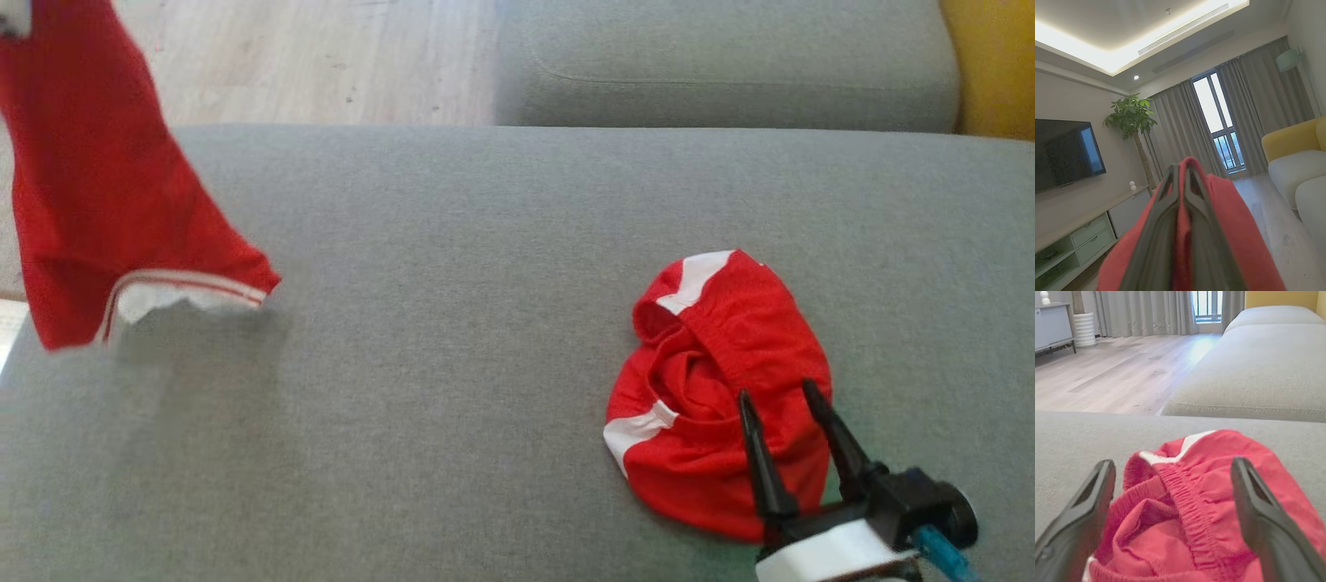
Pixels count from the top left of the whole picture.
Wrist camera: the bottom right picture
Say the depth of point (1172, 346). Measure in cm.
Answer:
The depth is 304.8 cm.
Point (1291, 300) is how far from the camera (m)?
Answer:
About 2.455 m.
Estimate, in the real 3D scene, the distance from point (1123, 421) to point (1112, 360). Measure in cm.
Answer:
I'd say 230.9 cm.
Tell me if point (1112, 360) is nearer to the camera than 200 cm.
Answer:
no
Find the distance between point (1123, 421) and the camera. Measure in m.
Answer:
The camera is 0.454 m from point (1123, 421).
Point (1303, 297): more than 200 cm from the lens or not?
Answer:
yes
